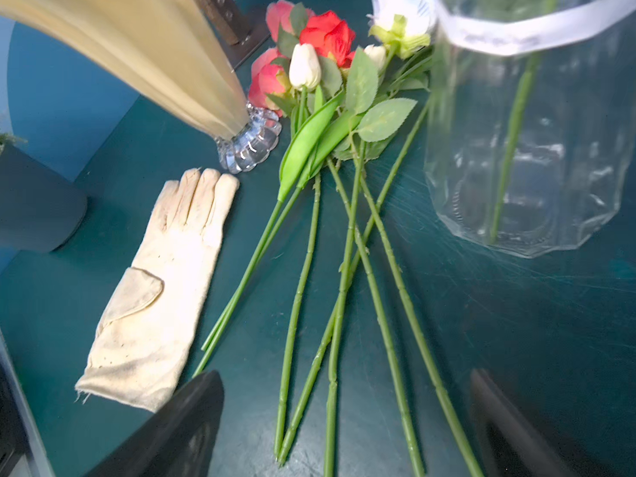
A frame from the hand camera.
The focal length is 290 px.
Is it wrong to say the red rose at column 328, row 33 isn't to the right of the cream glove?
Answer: yes
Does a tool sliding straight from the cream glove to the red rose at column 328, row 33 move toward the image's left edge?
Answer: no
